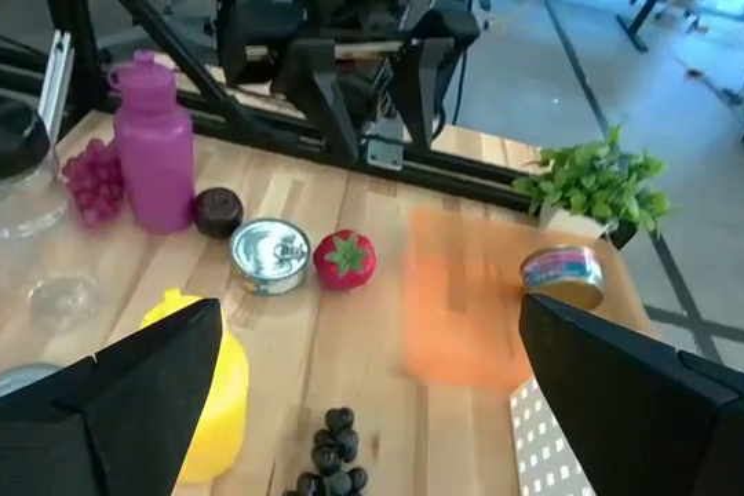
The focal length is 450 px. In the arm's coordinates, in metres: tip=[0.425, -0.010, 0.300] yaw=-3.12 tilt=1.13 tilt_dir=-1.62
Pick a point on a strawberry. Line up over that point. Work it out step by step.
Strawberry: at (345, 259)
Going straight down, the gripper lands: below the picture
Error right in the picture ≈ 0.030 m
Error up in the picture ≈ 0.245 m
Picture right, in the arm's axes = (cos(yaw), sin(yaw)) = (cos(-3.12), sin(-3.12)) = (-1.000, -0.022)
Picture up, in the arm's axes = (-sin(yaw), cos(yaw)) = (0.022, -1.000)
Move = error right × picture right + error up × picture up = 0.030 × (-1.000, -0.022) + 0.245 × (0.022, -1.000) = (-0.025, -0.246) m
New position = tip + move = (0.425, -0.010) + (-0.025, -0.246) = (0.400, -0.256) m
Length of the move = √((-0.025)² + (-0.246)²) = 0.247 m
Lined up already (within 0.02 m)? 0.247 ≥ 0.02, so no
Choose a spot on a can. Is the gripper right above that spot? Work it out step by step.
Can: at (269, 258)
Going straight down, the gripper lands: below the picture
Error right in the picture ≈ -0.047 m
Error up in the picture ≈ 0.255 m
Picture right, in the arm's axes = (cos(yaw), sin(yaw)) = (cos(-3.12), sin(-3.12)) = (-1.000, -0.022)
Picture up, in the arm's axes = (-sin(yaw), cos(yaw)) = (0.022, -1.000)
Move = error right × picture right + error up × picture up = -0.047 × (-1.000, -0.022) + 0.255 × (0.022, -1.000) = (0.053, -0.254) m
New position = tip + move = (0.425, -0.010) + (0.053, -0.254) = (0.478, -0.264) m
Length of the move = √(0.053² + (-0.254)²) = 0.259 m
Lined up (within 0.02 m)? 0.259 ≥ 0.02, so no
